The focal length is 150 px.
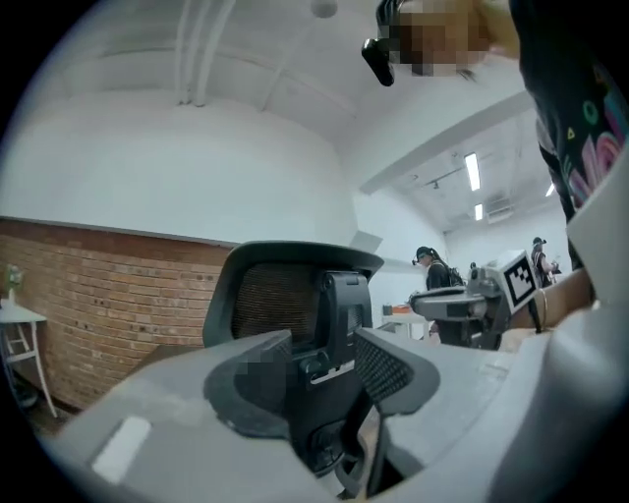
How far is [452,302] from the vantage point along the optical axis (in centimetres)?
13.0

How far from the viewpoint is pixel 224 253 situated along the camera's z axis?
0.862 meters

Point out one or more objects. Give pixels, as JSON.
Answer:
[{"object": "chair", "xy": [276, 295]}]
